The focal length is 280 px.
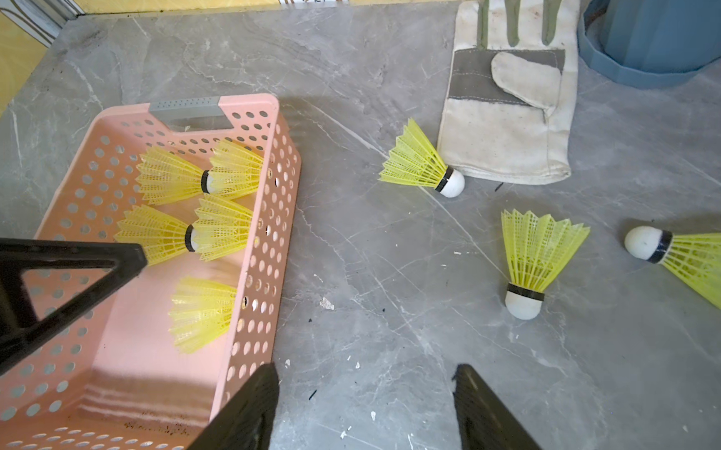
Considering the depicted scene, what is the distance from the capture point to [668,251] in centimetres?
22.0

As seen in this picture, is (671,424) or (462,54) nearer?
(671,424)

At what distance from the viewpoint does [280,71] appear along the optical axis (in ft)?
1.297

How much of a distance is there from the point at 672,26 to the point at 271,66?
17.11 inches

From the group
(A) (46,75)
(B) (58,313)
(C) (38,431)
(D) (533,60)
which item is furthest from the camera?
(A) (46,75)

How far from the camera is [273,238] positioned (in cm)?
25.9

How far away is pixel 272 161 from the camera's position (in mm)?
252

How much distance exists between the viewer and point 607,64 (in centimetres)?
29.7

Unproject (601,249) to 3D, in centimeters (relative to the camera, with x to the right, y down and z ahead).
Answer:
(21.4, 2.0, 25.2)

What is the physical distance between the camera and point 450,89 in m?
0.330

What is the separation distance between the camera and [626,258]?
246 mm

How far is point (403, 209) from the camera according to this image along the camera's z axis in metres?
0.294

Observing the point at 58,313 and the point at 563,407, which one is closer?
the point at 58,313

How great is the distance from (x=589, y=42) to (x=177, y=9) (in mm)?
655

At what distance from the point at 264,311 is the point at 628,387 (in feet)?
0.952

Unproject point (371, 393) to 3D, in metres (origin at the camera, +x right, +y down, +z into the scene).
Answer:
(0.009, 0.133, 0.241)

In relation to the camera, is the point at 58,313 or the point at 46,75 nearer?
the point at 58,313

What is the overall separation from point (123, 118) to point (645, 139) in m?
0.535

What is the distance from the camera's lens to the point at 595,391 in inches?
8.59

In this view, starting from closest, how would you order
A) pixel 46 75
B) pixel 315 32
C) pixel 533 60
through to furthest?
pixel 533 60 → pixel 315 32 → pixel 46 75

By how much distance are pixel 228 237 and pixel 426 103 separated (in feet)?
0.858

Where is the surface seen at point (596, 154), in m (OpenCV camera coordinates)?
(0.234, -0.066, 0.279)

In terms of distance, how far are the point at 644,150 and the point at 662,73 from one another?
0.079 m
